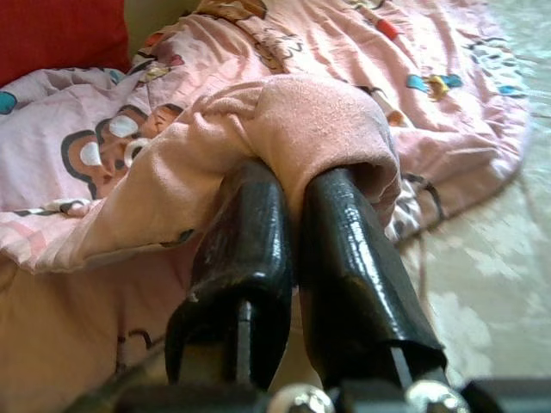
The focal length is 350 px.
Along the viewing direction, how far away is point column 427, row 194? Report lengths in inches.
about 18.7 in
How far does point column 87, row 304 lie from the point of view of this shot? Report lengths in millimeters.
about 311 mm
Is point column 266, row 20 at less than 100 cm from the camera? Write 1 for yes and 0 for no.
1
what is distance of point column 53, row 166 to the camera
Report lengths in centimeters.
about 41.7 cm
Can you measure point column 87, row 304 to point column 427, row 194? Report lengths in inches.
about 16.9 in
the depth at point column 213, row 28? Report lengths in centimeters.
about 71.4 cm
